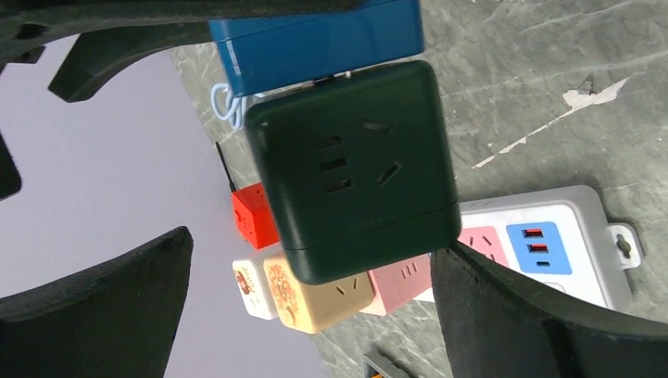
Operator: How far is point (35,153) from where the picture was taken in mm?
Robot: roughly 612mm
Operator: Any idea how far point (417,85) is from point (35,153) in mm?
Robot: roughly 702mm
Operator: Range to point (294,325) in mm?
Robot: roughly 292mm
Operator: What's the camera depth reading for point (307,282) in mm?
Robot: roughly 122mm
Operator: Can you tell if point (417,85) is closer to the camera than point (597,61)? Answer yes or no.
Robot: yes
Operator: From where this photo was taken, how far away is point (398,52) in mm?
Robot: roughly 115mm
Operator: Point (54,56) is how far from the camera in mm?
Robot: roughly 678mm
